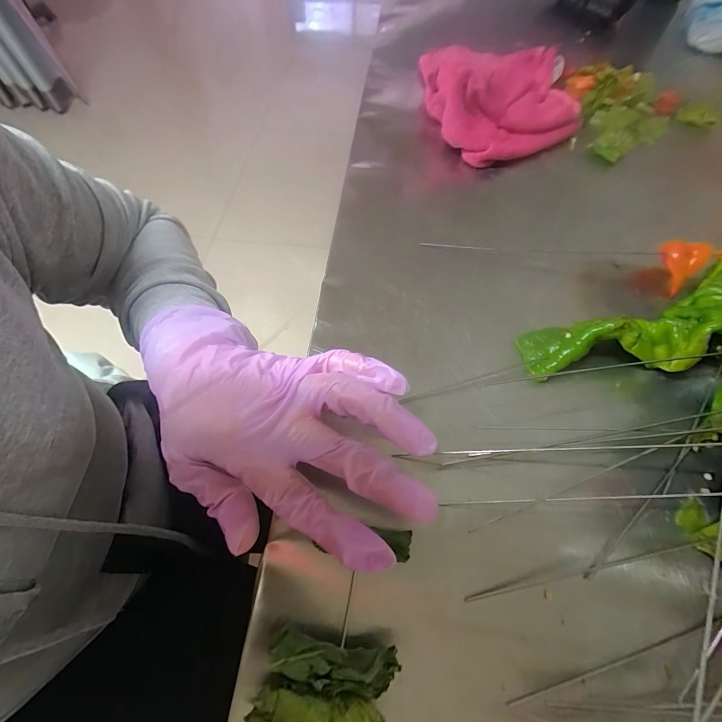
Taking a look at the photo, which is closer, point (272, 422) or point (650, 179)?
point (272, 422)

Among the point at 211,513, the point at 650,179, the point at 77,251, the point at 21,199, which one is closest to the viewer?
the point at 211,513

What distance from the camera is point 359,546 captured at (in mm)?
153

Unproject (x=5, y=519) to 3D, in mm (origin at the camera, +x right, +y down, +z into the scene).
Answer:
(-176, 78, 166)

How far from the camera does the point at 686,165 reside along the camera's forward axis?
315mm

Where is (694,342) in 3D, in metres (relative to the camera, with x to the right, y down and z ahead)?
(0.198, -0.011, 0.199)

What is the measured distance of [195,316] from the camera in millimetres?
218

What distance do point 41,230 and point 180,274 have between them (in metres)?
0.08

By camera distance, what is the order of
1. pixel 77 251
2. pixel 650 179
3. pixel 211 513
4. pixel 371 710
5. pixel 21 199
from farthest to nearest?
1. pixel 650 179
2. pixel 77 251
3. pixel 21 199
4. pixel 211 513
5. pixel 371 710

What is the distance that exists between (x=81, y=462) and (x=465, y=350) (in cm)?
25.5

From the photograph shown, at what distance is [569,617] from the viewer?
161 mm

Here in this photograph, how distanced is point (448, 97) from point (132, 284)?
0.31m

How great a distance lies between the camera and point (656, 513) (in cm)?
18.3

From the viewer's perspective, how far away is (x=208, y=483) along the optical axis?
16.5cm

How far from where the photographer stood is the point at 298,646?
5.54 inches

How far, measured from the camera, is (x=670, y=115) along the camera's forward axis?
34.1 cm

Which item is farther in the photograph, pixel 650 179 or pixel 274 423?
pixel 650 179

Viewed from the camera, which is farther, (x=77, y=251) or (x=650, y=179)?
(x=650, y=179)

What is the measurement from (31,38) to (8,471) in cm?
266.5

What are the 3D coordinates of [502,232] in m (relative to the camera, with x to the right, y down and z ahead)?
(0.119, -0.107, 0.280)

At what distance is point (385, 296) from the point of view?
0.831ft

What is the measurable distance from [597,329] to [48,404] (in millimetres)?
324

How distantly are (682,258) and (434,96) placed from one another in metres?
0.26
